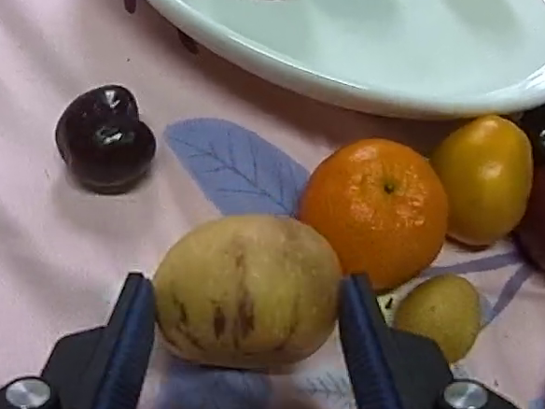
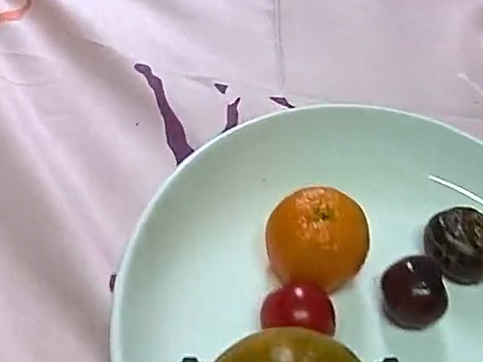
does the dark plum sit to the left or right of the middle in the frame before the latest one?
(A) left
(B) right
(A)
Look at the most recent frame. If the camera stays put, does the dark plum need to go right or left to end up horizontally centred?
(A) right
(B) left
(B)
